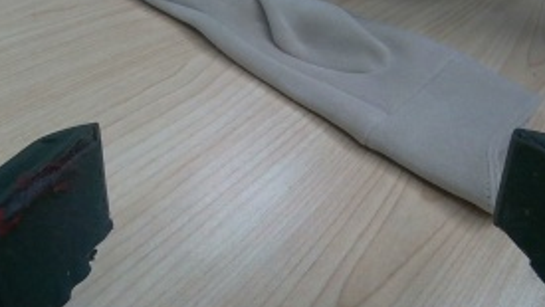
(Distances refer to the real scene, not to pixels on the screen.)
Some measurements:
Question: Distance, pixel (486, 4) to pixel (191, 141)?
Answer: 227 millimeters

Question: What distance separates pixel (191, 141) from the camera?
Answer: 180 millimeters

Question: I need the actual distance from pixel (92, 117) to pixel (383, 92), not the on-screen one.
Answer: 137 millimeters

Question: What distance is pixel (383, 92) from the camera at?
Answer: 212 millimeters

